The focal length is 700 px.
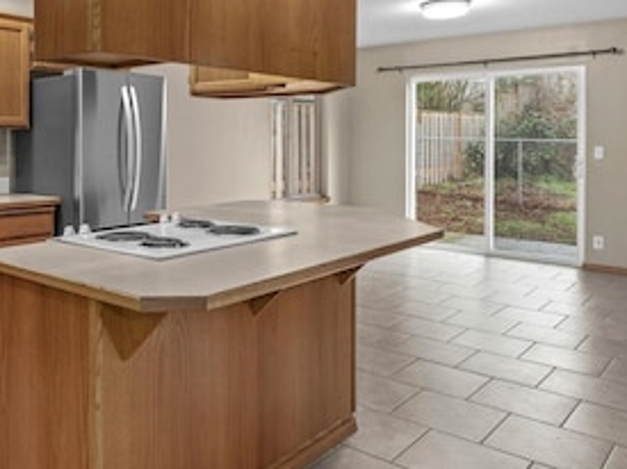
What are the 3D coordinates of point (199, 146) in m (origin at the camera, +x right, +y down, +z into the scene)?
(-1.08, -0.82, 6.51)

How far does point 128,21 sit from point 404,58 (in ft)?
21.5

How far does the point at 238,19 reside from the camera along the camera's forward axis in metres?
2.76

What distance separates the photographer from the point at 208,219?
316cm

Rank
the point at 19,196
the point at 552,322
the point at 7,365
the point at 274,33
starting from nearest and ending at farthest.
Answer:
the point at 7,365, the point at 274,33, the point at 19,196, the point at 552,322

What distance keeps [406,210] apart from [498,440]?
5.62m

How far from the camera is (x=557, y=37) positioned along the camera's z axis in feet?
24.9

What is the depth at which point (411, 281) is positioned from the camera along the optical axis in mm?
6703

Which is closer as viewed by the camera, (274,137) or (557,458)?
(557,458)

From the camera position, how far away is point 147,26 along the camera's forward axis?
92.2 inches

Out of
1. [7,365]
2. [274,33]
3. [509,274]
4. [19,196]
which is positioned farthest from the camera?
[509,274]

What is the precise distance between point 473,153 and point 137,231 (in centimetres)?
614

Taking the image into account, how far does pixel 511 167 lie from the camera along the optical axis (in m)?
8.03

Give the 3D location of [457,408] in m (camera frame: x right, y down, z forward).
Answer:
(0.65, 0.84, 3.57)

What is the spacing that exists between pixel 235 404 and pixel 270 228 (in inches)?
29.9

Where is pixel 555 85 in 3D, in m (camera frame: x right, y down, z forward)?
(2.33, -1.49, 7.71)

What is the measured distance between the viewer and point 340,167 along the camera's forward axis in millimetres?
8974

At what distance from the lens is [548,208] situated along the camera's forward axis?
25.9 ft

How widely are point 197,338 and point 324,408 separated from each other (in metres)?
0.94

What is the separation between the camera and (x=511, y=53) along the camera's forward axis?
7779 mm

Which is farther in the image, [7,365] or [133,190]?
[133,190]

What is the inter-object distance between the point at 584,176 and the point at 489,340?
3.40m

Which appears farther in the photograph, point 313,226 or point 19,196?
point 19,196
